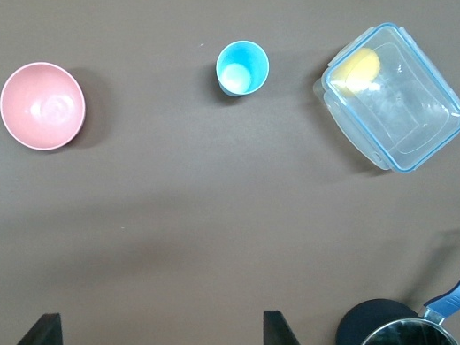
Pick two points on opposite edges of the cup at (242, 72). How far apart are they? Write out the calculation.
True size ≈ 8.5 cm
Opposite edges: (242, 41), (242, 95)
Size in pixels = 95 - 41 = 54 px
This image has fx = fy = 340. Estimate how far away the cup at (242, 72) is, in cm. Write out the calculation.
Depth = focal length · true size / size in pixels = 340 · 8.5 / 54 = 53.5 cm
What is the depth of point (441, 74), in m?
0.565
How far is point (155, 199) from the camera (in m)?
0.595
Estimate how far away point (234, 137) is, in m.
0.583
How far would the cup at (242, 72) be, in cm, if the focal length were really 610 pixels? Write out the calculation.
Depth = focal length · true size / size in pixels = 610 · 8.5 / 54 = 96.0 cm
